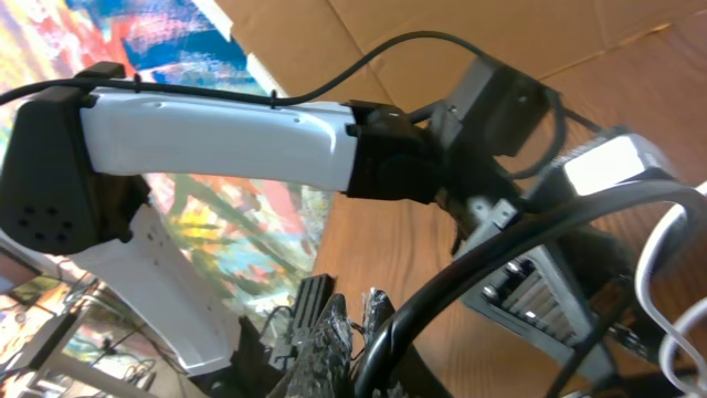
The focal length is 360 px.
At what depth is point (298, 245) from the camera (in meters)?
1.238

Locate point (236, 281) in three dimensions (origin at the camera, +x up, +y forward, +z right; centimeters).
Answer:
(-34.5, 147.2, -46.6)

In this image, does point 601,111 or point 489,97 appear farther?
point 601,111

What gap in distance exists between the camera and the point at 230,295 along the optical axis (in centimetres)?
156.4

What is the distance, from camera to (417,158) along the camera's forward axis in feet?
0.916

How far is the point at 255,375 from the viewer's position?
427 millimetres

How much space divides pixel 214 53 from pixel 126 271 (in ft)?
2.060

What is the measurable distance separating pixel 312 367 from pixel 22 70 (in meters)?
1.231

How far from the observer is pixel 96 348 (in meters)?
2.213

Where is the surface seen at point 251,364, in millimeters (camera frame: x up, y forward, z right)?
(-198, 424, -118)

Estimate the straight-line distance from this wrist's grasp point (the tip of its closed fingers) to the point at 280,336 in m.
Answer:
0.520

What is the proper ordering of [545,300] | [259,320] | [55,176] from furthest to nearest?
[259,320], [55,176], [545,300]

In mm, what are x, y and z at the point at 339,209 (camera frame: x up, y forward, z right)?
(-26, 780, -23)

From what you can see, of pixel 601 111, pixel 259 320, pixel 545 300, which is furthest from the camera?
pixel 259 320

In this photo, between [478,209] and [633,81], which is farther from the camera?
[633,81]

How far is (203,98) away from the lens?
24.1cm

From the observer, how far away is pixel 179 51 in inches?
31.29

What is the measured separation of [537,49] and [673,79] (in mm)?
211

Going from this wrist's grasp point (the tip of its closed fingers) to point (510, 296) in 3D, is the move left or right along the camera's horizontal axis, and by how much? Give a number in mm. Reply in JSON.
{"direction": "right", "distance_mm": 92}

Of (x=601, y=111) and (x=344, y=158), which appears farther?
(x=601, y=111)

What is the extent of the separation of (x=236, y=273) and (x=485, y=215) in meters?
1.323

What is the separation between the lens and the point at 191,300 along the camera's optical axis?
34.7 cm

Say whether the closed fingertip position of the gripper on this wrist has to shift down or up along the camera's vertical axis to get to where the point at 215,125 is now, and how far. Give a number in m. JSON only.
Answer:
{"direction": "up", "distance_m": 0.081}

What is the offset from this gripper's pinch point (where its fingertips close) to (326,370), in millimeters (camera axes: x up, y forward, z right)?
(4, -32, -4)

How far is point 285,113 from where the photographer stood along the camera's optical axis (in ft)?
0.822

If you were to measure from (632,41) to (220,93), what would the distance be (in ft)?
2.329

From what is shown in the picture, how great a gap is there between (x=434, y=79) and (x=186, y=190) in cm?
82.4
